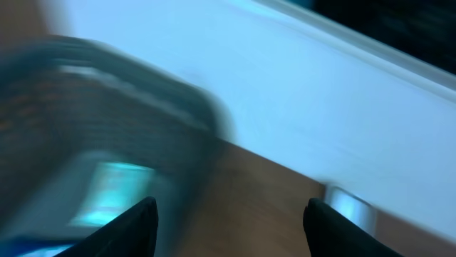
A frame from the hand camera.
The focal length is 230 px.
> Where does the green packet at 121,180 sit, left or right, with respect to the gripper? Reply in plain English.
Left!
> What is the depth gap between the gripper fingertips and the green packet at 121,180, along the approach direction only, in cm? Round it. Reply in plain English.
Roughly 31 cm.
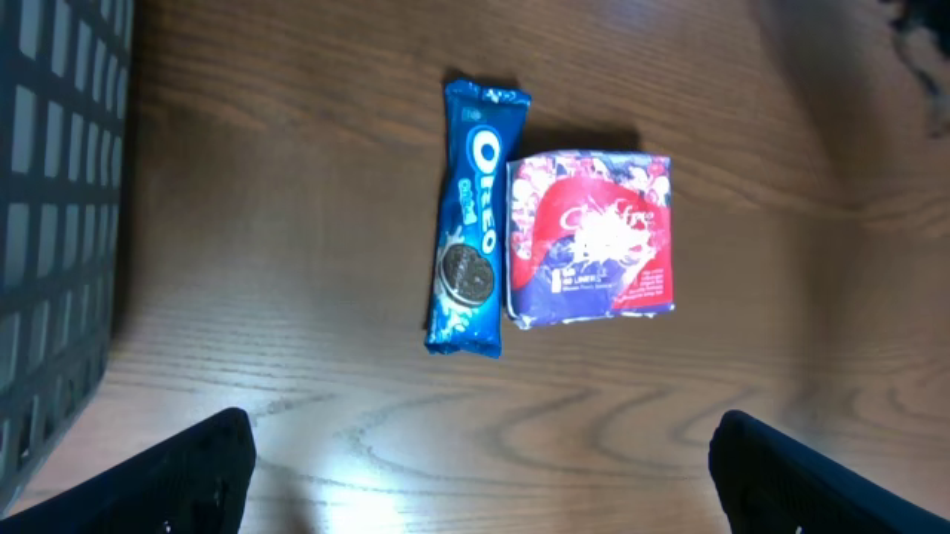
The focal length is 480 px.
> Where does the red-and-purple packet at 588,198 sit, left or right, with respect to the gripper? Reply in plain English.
Right!
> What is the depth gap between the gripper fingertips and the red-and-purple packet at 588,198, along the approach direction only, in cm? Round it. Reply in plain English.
Roughly 25 cm.
